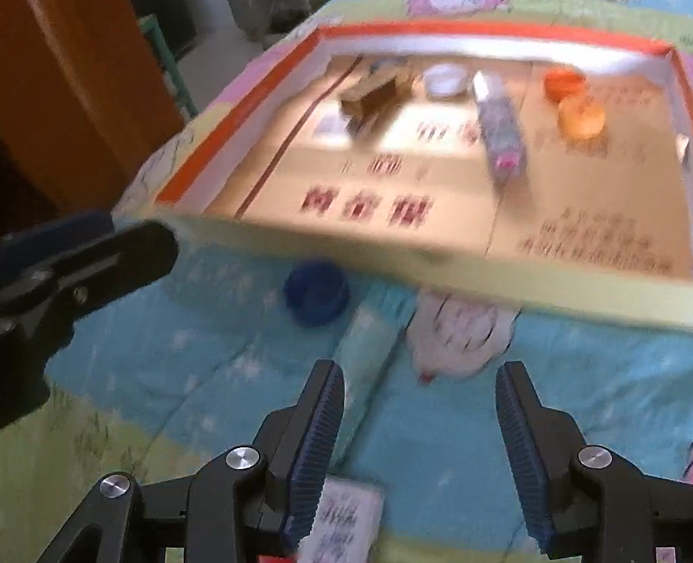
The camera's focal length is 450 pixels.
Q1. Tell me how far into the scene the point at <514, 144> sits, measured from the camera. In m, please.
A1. ~0.209 meters.

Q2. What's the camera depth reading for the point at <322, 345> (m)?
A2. ~0.199 meters.

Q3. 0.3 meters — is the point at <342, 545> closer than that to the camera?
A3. Yes.

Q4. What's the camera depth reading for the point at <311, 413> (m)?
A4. ~0.098 meters.

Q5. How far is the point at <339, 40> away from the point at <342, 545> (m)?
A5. ~0.372 meters.

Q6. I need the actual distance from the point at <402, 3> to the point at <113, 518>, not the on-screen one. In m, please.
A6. ~0.527 meters.

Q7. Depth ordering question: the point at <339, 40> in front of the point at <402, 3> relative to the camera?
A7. Yes.

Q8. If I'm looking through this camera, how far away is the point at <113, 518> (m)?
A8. ~0.063 meters.

